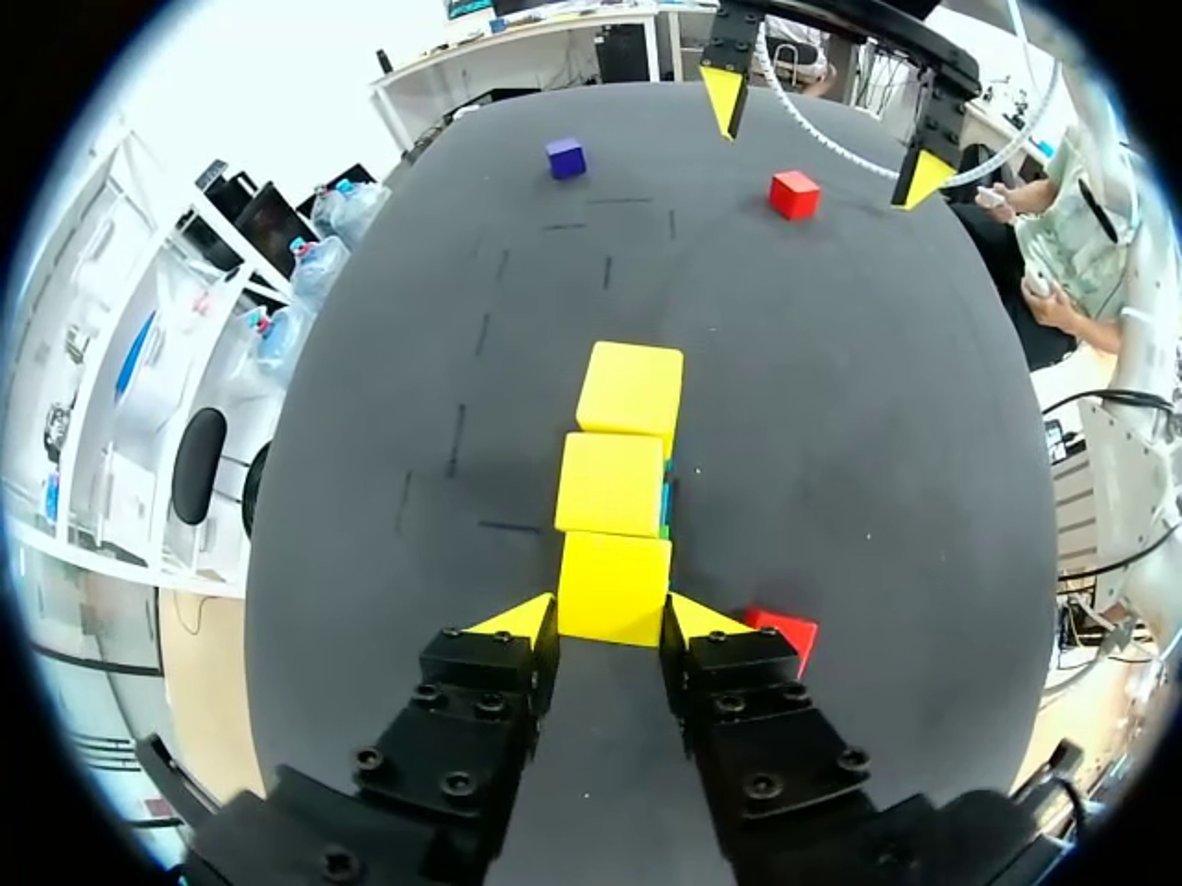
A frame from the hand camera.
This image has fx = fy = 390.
[request] Can you see whether the purple cube located at (567, 161) or the end yellow cube located at (614, 587) is farther from the camera?
[reply] the purple cube
[request] dist the purple cube located at (567, 161) to the end yellow cube located at (614, 587)?
[reply] about 36.0 centimetres
[request] the end yellow cube located at (614, 587), width
[reply] about 3.1 centimetres
